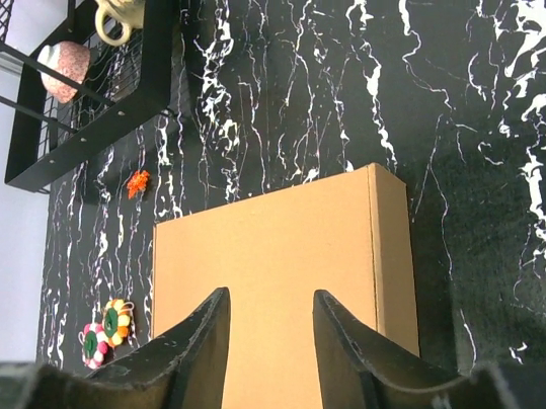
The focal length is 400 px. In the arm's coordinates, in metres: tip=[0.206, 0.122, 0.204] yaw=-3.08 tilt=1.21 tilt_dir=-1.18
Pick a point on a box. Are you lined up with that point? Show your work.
Box: at (333, 233)
Going straight down, the gripper lands at: (443, 314)
Error right in the image ≈ -0.052 m
Error up in the image ≈ 0.058 m
Image right, in the arm's axes = (cos(yaw), sin(yaw)) = (cos(-3.08), sin(-3.08)) = (-0.998, -0.062)
Image up, in the arm's axes = (-sin(yaw), cos(yaw)) = (0.062, -0.998)
Move = error right · image right + error up · image up = -0.052 · (-0.998, -0.062) + 0.058 · (0.062, -0.998) = (0.055, -0.055) m
Goal = tip + move = (0.206, 0.122) + (0.055, -0.055) = (0.261, 0.067) m
Distance to move = √(0.055² + (-0.055)²) = 0.078 m
Lined up (within 0.02 m)? 0.078 ≥ 0.02, so no
